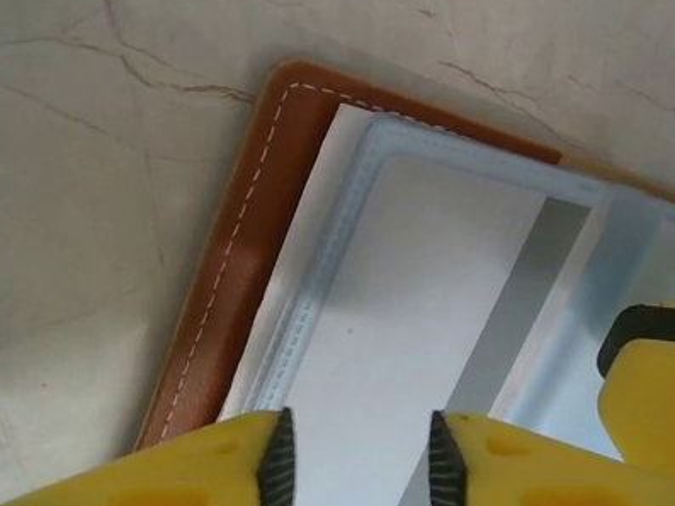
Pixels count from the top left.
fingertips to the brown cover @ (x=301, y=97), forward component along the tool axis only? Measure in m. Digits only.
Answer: 0.022
